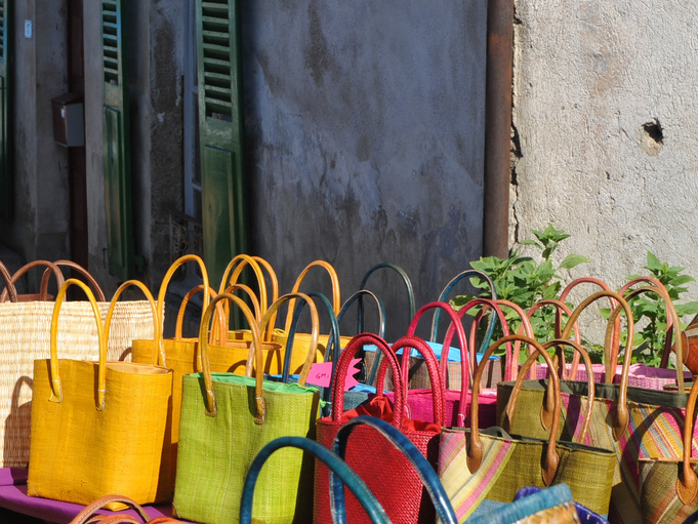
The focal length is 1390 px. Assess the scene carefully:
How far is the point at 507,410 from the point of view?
2.95m

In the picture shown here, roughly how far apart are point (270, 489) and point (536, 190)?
7.68 ft

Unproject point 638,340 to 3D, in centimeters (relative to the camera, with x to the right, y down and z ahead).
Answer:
(90, 24, 427)

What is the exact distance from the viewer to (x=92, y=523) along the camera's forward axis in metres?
3.66

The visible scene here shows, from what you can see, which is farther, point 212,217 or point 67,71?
point 67,71

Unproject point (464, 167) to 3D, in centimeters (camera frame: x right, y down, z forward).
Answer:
(45, -37, 546)

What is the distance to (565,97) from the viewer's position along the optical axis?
505 cm

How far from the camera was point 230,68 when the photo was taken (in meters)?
7.39

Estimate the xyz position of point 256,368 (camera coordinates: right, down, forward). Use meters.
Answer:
(-0.21, 0.24, 3.12)

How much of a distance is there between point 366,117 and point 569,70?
4.54 feet

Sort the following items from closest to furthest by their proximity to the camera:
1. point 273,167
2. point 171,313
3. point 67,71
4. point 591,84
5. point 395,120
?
point 591,84 → point 395,120 → point 273,167 → point 171,313 → point 67,71

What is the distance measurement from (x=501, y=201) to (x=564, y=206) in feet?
0.79

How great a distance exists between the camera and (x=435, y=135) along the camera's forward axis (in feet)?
18.6

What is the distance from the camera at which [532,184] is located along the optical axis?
518 centimetres

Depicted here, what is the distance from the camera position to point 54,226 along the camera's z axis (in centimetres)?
1037

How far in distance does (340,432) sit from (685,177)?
2744mm

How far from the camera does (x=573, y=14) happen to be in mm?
5004

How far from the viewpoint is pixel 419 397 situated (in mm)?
3183

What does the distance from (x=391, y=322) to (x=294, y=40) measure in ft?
5.43

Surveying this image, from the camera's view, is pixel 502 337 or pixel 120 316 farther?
pixel 120 316

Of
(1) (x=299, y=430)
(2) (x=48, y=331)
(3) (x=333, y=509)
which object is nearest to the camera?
(3) (x=333, y=509)

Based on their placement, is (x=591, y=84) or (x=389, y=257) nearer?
(x=591, y=84)

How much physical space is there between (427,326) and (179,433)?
7.72ft
